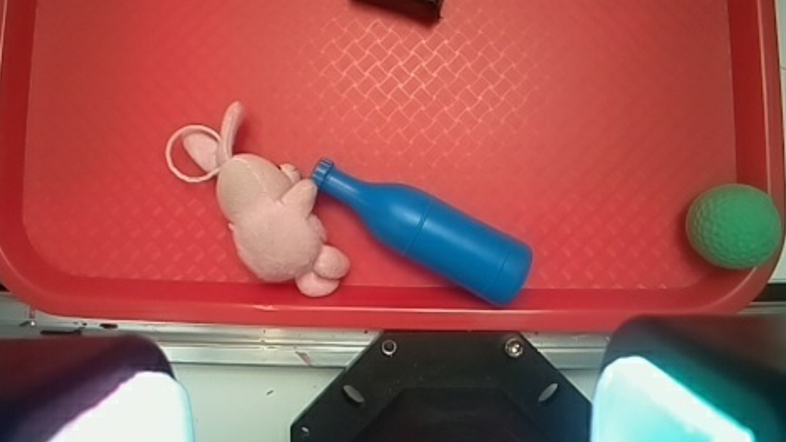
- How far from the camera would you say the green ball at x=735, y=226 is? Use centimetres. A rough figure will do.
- It's roughly 26 cm from the lens.
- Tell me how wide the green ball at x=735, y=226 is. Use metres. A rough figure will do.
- Something like 0.04 m.
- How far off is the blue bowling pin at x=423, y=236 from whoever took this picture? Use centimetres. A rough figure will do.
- 27 cm.
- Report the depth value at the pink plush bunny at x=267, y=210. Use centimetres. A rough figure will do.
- The depth is 27 cm.
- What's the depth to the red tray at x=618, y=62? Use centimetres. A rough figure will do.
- 29 cm or so.
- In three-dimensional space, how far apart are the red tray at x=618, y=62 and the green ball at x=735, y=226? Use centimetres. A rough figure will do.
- 10 cm
